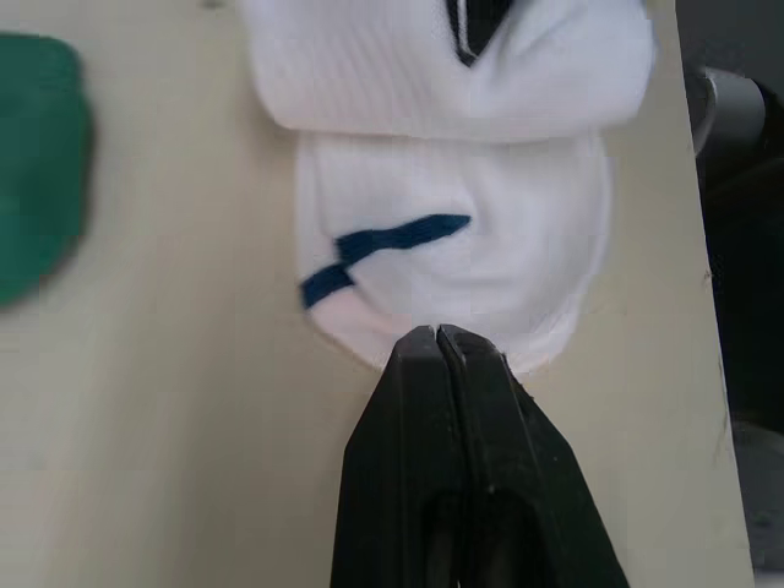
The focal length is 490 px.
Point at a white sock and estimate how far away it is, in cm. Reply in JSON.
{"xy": [518, 213], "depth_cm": 13.1}
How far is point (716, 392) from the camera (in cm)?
13.1
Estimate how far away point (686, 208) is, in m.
0.151
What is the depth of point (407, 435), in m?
0.062
